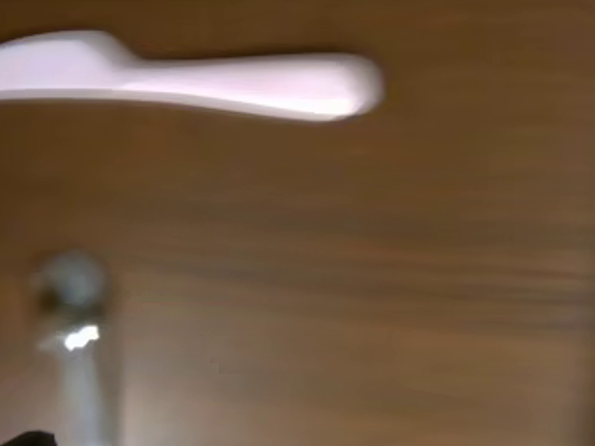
How far back from the lens is pixel <131, 259>?
26.1 cm.

Guess how far pixel <114, 9> is from the lens.
23.8 cm.

What's the distance from my viewpoint to pixel <552, 71>?
20.5 cm.

